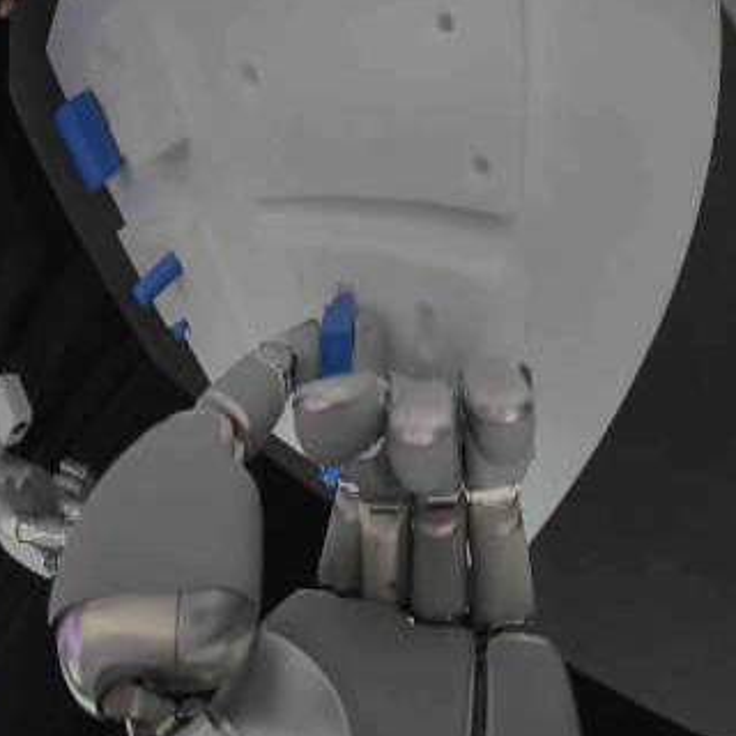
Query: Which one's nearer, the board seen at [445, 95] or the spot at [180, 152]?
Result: The board seen at [445, 95].
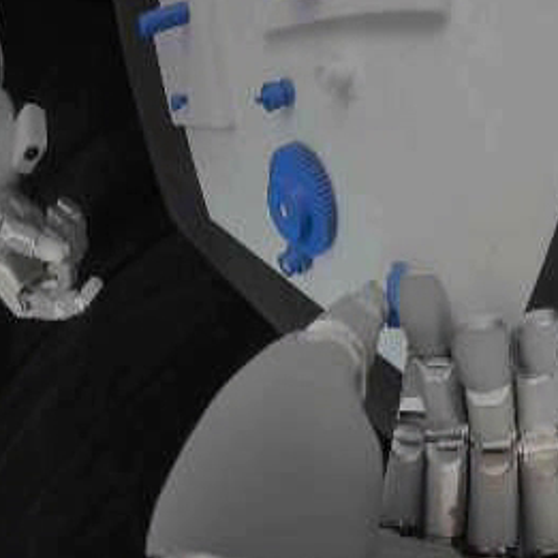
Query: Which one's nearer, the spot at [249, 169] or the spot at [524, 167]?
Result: The spot at [524, 167].
